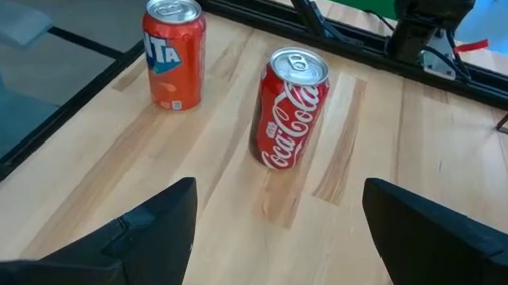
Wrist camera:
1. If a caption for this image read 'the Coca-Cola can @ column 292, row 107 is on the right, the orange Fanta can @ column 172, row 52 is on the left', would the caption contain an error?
no
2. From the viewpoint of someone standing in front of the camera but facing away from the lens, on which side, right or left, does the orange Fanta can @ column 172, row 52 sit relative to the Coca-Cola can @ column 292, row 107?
left
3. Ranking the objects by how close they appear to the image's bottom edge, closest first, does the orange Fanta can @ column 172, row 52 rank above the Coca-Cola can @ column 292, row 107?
no
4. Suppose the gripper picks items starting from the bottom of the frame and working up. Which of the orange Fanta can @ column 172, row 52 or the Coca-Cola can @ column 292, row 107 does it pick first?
the Coca-Cola can
